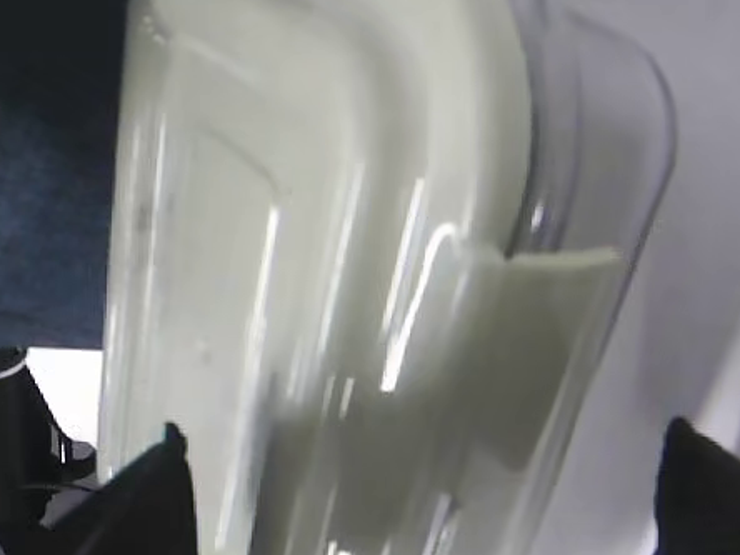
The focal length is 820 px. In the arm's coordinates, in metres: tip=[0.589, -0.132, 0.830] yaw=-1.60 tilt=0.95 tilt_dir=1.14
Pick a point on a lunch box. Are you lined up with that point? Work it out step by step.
Lunch box: pixel (330, 364)
Where the gripper would land, going straight down: (424, 486)
Offset right in the picture ≈ 0.001 m
Offset up in the picture ≈ 0.020 m
Picture right, in the arm's axes = (cos(yaw), sin(yaw)) = (cos(-1.60), sin(-1.60)) = (-0.029, -1.000)
Picture up, in the arm's axes = (-sin(yaw), cos(yaw)) = (1.000, -0.029)
Move = offset right * picture right + offset up * picture up = 0.001 * (-0.029, -1.000) + 0.020 * (1.000, -0.029) = (0.020, -0.002) m
New position = tip + move = (0.589, -0.132) + (0.020, -0.002) = (0.609, -0.134) m
Length of the move = sqrt(0.020^2 + (-0.002)^2) = 0.02010 m
Lined up (within 0.02 m)? 0.02010 >= 0.02, so no
